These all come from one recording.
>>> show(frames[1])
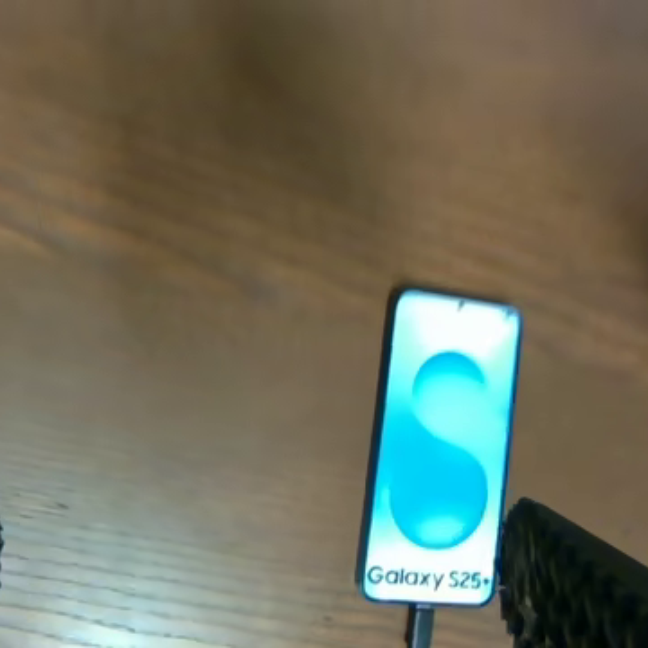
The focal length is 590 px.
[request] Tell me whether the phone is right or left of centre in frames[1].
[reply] right
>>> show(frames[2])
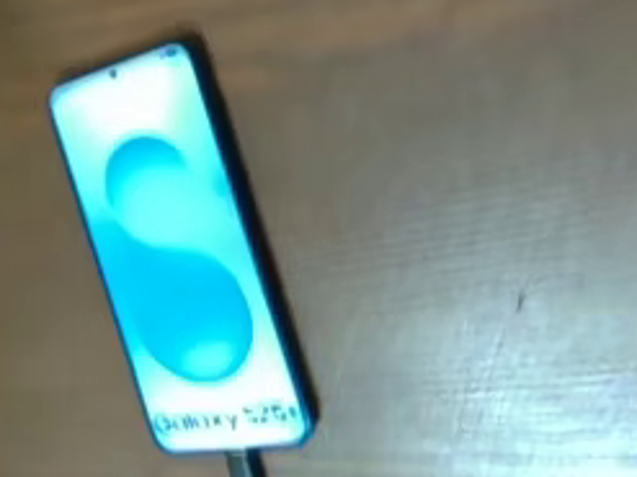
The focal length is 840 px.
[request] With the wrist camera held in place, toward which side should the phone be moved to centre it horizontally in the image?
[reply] right
